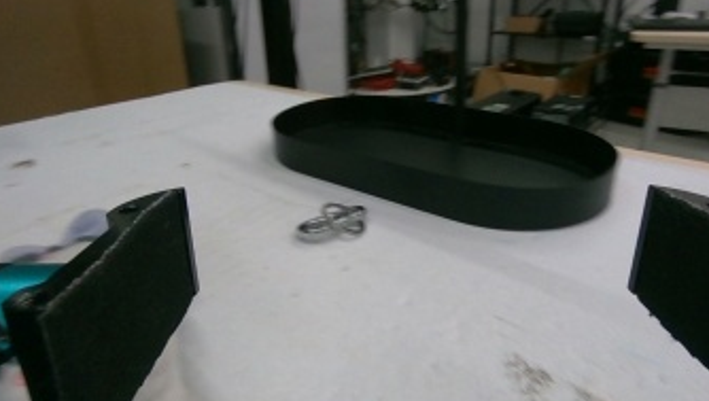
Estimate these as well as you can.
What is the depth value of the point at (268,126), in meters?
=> about 0.51 m
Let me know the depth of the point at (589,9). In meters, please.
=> about 2.83 m
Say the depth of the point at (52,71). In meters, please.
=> about 1.75 m
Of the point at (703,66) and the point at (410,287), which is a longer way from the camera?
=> the point at (703,66)
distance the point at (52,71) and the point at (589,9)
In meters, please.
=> about 2.93 m
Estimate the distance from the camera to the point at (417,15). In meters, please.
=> about 3.43 m
